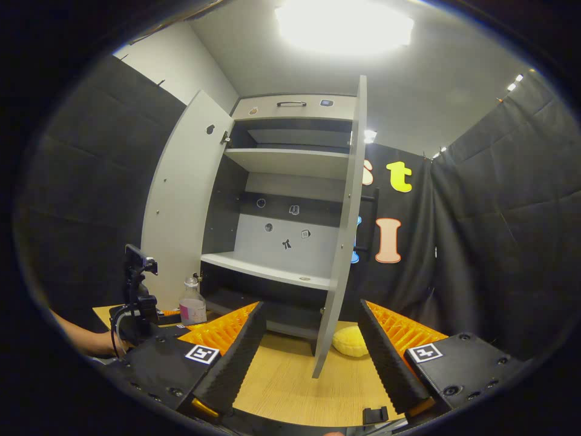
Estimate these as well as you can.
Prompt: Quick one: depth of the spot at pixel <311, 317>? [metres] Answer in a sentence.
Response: Relative to the camera, the spot at pixel <311, 317> sits at a depth of 0.758 metres.

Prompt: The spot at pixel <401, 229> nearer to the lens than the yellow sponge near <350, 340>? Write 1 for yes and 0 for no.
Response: 0

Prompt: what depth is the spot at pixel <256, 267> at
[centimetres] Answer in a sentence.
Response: The distance between the lens and the spot at pixel <256, 267> is 67.9 centimetres.

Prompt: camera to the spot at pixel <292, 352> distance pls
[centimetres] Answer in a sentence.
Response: The range from the camera to the spot at pixel <292, 352> is 58.9 centimetres.

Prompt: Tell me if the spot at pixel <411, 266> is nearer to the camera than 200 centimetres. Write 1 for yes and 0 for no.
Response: 1

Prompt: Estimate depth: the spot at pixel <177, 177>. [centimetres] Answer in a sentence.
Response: Measured from the camera, the spot at pixel <177, 177> is 50.3 centimetres away.

